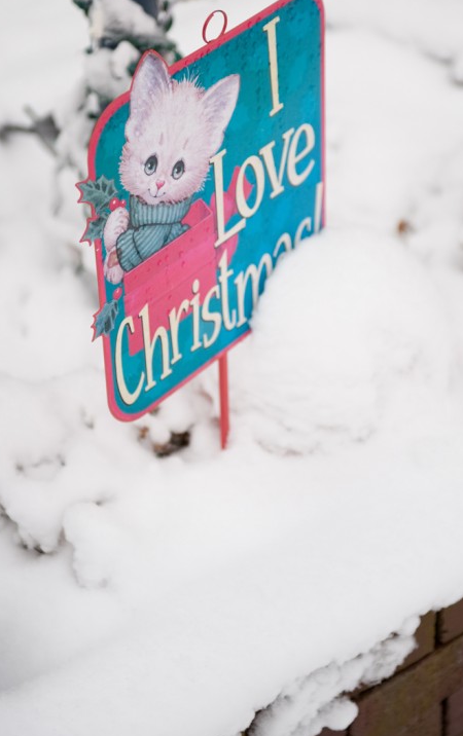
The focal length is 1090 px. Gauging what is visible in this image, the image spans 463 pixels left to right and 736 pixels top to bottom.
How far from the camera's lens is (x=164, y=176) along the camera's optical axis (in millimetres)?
1236

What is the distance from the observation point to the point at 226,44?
4.11ft

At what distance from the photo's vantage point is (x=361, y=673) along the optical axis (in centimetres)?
130

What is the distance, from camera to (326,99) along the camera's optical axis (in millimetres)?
2083

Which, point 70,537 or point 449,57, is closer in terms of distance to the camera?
point 70,537

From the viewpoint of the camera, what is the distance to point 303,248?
1.48 m

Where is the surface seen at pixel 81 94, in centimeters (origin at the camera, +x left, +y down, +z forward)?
(23, -42, 165)

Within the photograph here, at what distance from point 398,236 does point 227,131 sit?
59cm

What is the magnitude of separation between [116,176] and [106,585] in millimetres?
488

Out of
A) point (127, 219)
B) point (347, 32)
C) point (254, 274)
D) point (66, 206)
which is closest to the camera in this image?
point (127, 219)

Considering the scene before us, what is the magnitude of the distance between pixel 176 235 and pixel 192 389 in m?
0.33

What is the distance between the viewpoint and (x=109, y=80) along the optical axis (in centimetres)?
158

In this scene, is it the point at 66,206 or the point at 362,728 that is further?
the point at 66,206

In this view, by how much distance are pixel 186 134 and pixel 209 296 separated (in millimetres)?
221

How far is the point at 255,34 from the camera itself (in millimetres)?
1289

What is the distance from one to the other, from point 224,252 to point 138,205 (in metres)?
0.19

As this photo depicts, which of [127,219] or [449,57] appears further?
[449,57]

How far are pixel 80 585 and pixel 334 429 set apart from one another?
1.24ft

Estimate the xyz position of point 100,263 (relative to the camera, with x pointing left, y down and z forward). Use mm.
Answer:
(142, -113, 1181)

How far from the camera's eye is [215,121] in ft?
4.20

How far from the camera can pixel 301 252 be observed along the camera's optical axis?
1471 mm

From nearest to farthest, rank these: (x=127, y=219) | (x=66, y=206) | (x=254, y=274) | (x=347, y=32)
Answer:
(x=127, y=219) < (x=254, y=274) < (x=66, y=206) < (x=347, y=32)

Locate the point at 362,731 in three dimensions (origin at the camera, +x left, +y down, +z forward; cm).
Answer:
(-16, 45, 139)
